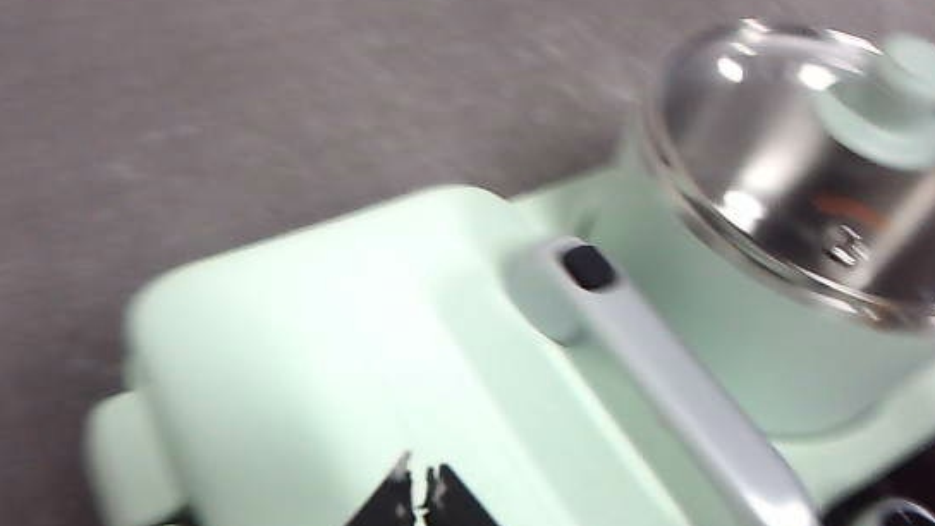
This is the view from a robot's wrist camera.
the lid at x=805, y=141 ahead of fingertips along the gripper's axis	18.6 cm
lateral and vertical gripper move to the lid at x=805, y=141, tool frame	14.5 cm right, 2.6 cm up
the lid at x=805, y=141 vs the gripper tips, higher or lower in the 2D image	higher
